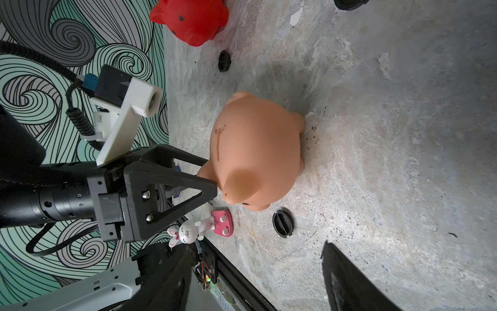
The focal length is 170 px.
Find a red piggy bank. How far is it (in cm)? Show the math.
Pixel: (194, 20)
Endpoints: (158, 23), (226, 23)
Apparent span = 226 - 158 = 68 px
Physical span: about 11.6 cm
Distance = focal length * physical span / apparent span = 170 * 11.6 / 68 = 29.0 cm
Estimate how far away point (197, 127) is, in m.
0.435
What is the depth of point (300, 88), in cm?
21.9
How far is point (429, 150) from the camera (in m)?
0.139
